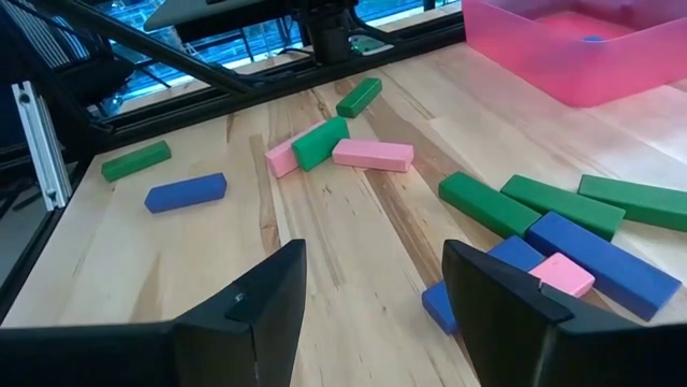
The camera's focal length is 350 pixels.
Suppose another picture is butted against this photo's right edge. Is the green block @ (507, 216) nearer that shared border than the opposite edge?
Yes.

If the pink block @ (388, 156) were pushed straight toward the green block @ (507, 216), which way would it move from the camera's view, right or left?
Right.

Tapping the pink block @ (388, 156) on its left side as the camera sees it: will that move the pink block @ (388, 156) away from the blue block @ (633, 283)?
No.

In a coordinate system for this image where y increases upward, would the blue block @ (633, 283) get a lower y value than the green block @ (507, 216)?
Yes.

If the gripper traveled in a straight line from the camera to each object, which trip would be longer, the pink block @ (388, 156) or the blue block @ (633, 283)?
The pink block.

If the photo is rotated 90 degrees clockwise, which ends up farther left: the blue block @ (633, 283) or the pink block @ (388, 156)?
The blue block.

